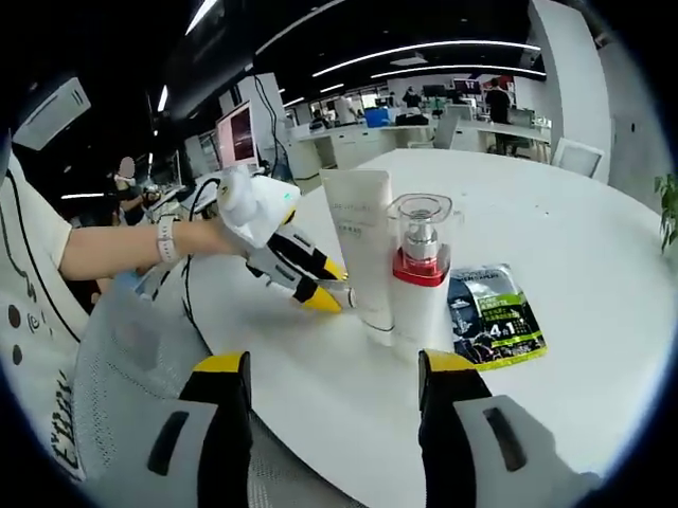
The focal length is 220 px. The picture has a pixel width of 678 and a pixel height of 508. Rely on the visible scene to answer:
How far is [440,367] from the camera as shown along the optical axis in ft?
0.28

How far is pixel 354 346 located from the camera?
0.24 m

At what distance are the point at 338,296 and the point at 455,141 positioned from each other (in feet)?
7.19

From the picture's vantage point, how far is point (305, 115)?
4890 mm

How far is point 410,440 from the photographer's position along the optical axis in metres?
0.14

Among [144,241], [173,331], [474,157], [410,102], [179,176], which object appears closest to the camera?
[144,241]

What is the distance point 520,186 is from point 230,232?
2.350ft

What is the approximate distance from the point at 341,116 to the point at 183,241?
15.472 ft

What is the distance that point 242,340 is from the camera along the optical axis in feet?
0.93

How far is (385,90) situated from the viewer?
438.8 cm

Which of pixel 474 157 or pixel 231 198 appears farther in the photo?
pixel 474 157

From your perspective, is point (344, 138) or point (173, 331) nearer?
point (173, 331)

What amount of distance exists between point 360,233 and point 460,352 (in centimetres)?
16.8

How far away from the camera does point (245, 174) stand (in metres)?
0.18

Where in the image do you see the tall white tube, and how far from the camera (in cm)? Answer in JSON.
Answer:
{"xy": [359, 254], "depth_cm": 17.4}

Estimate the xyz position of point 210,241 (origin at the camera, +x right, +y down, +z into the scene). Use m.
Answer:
(-0.140, -0.015, 0.224)

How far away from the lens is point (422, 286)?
0.455 feet

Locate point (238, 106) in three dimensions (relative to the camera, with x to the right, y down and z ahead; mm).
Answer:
(-323, -498, 581)
